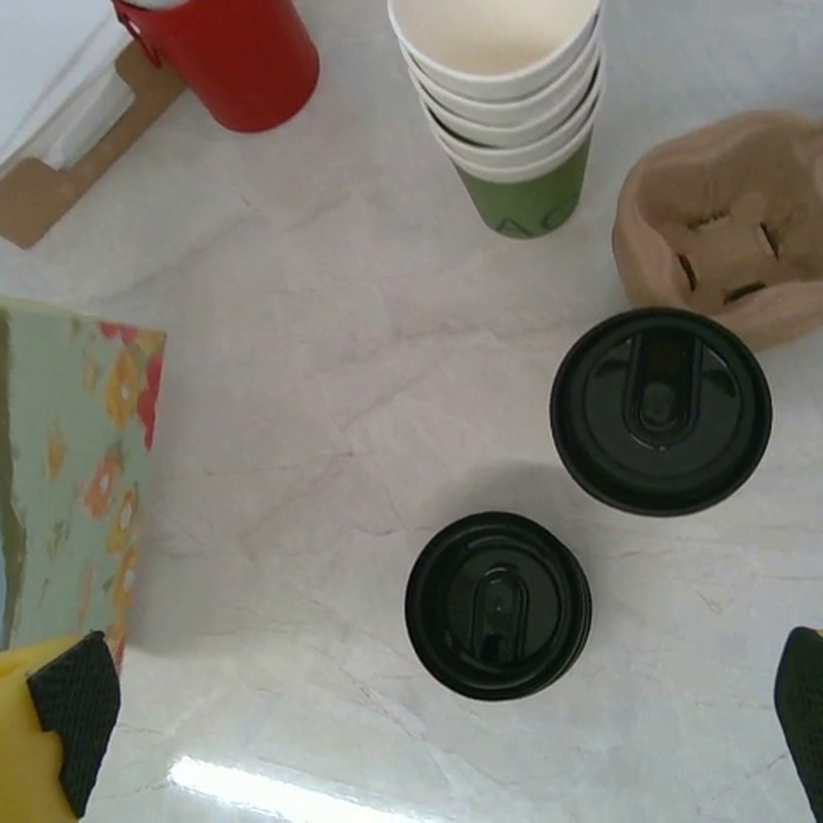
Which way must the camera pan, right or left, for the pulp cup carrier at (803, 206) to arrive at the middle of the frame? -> right
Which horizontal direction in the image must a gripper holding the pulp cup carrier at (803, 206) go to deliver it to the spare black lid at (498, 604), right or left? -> left
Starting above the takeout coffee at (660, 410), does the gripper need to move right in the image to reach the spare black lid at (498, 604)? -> no
